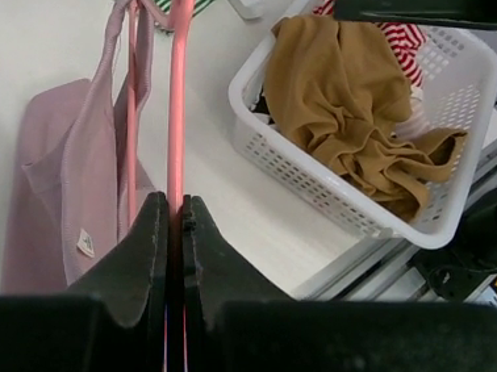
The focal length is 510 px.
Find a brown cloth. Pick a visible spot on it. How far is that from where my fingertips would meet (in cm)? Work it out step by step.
Where the fingertips would meet: pixel (180, 204), depth ≈ 14.9 cm
Brown cloth: pixel (335, 80), depth ≈ 51.7 cm
Ahead = object depth − fingertip depth = 51.7 − 14.9 = 36.8 cm
Right of the fingertips ≈ 15.2 cm
Down from the fingertips ≈ -7.7 cm
Total distance = √(ahead² + right² + down²) = √(36.8² + 15.2² + (-7.7)²) = 40.6 cm
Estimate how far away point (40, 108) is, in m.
0.555
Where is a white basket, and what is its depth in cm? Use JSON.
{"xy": [462, 67], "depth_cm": 68.6}
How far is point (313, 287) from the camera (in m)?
0.545
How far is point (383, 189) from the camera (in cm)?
53.9
